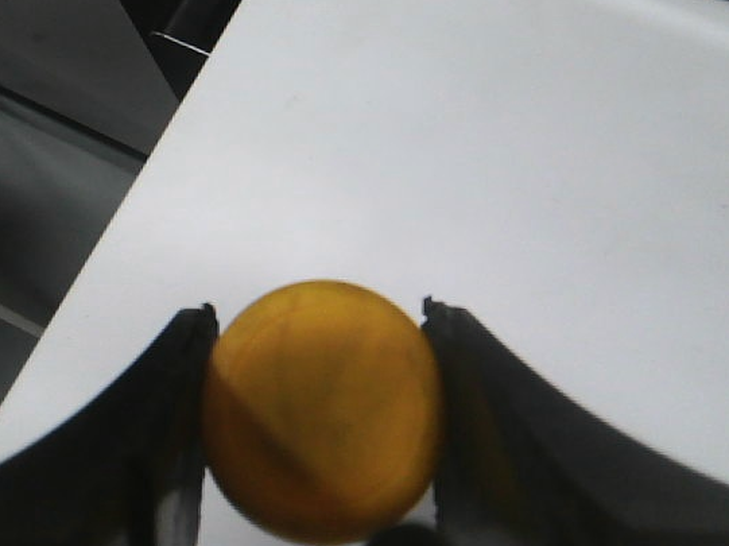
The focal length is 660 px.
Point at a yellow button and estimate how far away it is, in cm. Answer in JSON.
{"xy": [322, 432], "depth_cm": 9.6}
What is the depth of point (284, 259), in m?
0.197
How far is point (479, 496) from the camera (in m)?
0.091
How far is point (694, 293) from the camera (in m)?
0.185
